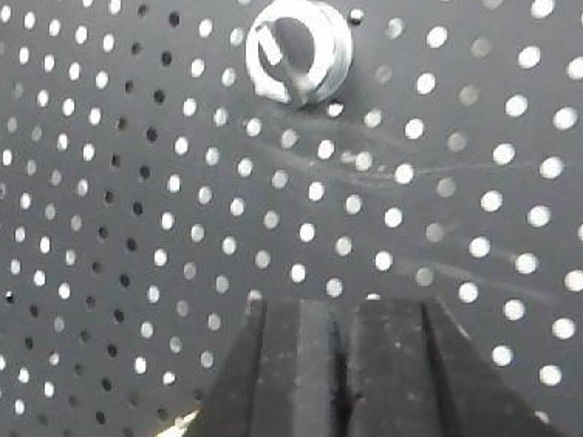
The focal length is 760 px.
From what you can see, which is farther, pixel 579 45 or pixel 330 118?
pixel 330 118

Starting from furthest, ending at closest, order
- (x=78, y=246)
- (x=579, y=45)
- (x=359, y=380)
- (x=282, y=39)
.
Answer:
(x=78, y=246) > (x=282, y=39) > (x=579, y=45) > (x=359, y=380)

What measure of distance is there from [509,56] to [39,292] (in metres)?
0.244

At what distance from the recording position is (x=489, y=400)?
8.3cm

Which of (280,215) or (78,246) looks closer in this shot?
(280,215)

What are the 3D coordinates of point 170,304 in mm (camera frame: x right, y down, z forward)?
(-51, 36, 335)

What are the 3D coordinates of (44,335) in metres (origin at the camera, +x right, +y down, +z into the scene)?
(-0.115, 0.054, 0.376)

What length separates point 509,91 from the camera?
24.9 centimetres

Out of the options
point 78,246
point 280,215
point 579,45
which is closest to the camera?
point 579,45

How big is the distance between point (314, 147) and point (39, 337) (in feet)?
0.572

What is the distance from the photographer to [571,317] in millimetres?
248

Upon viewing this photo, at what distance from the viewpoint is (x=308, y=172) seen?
294 mm

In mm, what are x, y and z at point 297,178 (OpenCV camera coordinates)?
(2, -15, 296)

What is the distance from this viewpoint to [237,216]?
0.312 metres

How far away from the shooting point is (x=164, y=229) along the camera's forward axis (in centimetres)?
33.2

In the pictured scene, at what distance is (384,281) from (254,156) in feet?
0.235

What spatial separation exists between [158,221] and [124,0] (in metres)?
0.095

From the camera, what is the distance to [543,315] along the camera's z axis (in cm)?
25.3

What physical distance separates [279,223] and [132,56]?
98mm

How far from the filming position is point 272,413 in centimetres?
8.6

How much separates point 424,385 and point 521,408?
0.54 inches

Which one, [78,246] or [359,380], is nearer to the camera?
[359,380]

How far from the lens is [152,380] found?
13.59 inches
